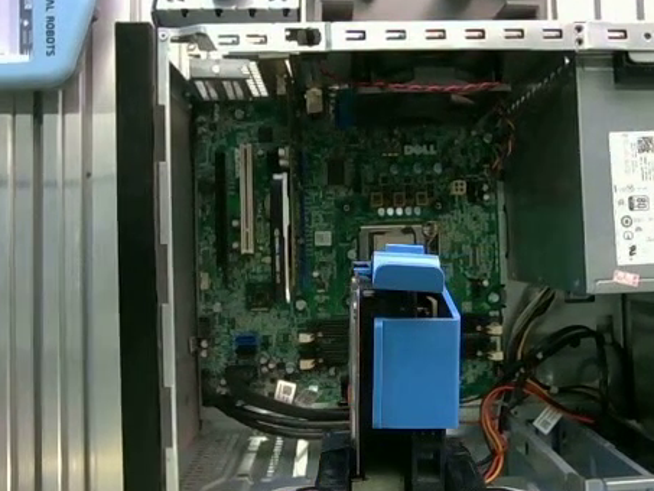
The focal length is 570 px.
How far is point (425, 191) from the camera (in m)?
0.460
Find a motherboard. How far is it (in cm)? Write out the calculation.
Pixel: (328, 198)
Opposite edges: (199, 252), (500, 245)
Size in pixels = √((500 − 199)² + (252 − 245)²) = 301 px
True size ≈ 24.3 cm
Distance = focal length × true size ÷ size in pixels = 570 × 24.3 ÷ 301 = 46.0 cm
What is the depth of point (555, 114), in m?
0.365
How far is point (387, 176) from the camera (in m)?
0.463
